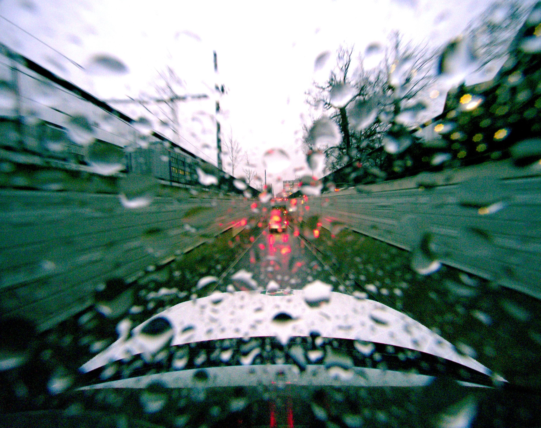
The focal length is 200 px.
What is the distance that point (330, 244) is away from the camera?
1030 centimetres

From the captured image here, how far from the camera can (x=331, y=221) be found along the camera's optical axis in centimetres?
1009

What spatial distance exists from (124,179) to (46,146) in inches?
34.1

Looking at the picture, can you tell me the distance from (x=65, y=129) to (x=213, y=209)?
4.57 metres

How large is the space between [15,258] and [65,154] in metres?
1.21

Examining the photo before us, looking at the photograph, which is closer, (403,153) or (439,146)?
(439,146)

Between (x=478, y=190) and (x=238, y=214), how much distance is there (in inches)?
373

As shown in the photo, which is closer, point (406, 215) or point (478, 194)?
point (478, 194)

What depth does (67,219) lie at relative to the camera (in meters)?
2.06

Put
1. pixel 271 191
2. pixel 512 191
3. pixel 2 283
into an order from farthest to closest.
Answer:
pixel 271 191 → pixel 512 191 → pixel 2 283

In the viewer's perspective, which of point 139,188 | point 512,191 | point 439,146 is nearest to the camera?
point 512,191

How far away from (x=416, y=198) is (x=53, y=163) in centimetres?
529

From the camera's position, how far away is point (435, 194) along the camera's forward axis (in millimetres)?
3452

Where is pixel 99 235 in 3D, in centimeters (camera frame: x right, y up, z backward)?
(-209, -27, -242)

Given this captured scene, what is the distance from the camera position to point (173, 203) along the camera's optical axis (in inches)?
164

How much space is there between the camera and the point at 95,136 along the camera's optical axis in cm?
267

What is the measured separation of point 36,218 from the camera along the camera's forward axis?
179 cm

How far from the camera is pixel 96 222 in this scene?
239cm

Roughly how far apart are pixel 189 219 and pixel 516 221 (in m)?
5.46

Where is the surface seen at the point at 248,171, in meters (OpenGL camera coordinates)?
(-3.52, 5.55, -27.30)

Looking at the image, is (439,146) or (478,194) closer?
(478,194)

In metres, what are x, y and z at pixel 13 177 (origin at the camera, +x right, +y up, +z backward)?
(-2.18, 0.29, -1.69)

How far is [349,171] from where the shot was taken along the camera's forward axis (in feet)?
26.4
